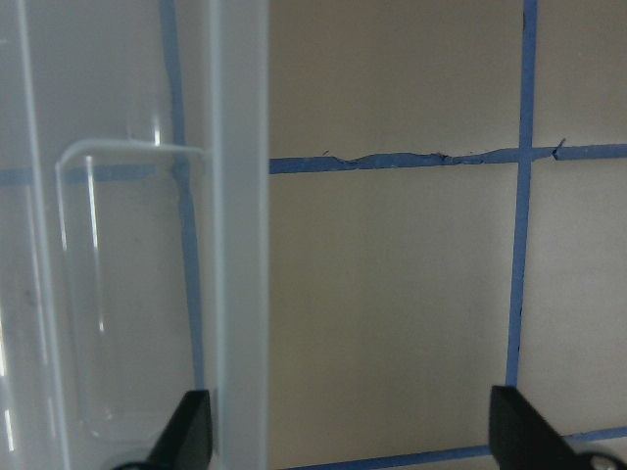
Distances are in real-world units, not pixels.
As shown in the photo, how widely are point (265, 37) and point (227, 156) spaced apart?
8.0cm

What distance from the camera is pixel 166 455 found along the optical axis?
0.11 m

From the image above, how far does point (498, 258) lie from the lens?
0.34 m

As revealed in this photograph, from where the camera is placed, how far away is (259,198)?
31.4 centimetres

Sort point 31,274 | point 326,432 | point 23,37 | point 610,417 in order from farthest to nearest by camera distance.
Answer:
point 610,417 > point 326,432 > point 31,274 > point 23,37

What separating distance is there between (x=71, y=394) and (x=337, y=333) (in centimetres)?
19.7

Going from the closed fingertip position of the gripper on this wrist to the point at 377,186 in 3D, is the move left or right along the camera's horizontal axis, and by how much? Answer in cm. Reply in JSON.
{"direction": "right", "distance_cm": 3.2}

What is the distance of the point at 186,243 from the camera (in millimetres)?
314

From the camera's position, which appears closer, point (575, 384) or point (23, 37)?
point (23, 37)

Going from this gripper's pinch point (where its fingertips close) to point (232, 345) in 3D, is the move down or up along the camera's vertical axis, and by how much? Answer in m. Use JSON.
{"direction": "down", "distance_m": 0.023}

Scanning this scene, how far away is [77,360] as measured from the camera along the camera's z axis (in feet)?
1.06

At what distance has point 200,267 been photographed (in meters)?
0.32

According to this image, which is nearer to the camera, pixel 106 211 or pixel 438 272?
pixel 106 211

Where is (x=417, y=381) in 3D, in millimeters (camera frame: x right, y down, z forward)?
(80, 115, 358)

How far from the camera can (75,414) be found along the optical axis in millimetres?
330

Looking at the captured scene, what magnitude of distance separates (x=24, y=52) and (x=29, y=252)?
127 millimetres

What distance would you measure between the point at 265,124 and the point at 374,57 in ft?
0.28

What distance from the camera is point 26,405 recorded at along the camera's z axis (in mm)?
325

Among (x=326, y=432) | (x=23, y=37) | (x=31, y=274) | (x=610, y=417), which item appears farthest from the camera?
(x=610, y=417)

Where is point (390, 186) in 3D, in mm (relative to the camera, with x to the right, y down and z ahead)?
(53, -34, 323)

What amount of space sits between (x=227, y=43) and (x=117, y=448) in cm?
30.1

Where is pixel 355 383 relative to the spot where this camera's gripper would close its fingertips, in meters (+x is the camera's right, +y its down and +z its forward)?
(0.019, 0.057, 0.192)

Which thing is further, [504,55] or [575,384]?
[575,384]

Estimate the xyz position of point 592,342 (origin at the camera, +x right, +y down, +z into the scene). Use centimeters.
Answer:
(22.5, 8.7, 36.9)

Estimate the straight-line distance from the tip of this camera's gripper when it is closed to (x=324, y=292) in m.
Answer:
0.17

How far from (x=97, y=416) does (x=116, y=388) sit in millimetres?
27

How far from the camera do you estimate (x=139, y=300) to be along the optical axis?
0.32 metres
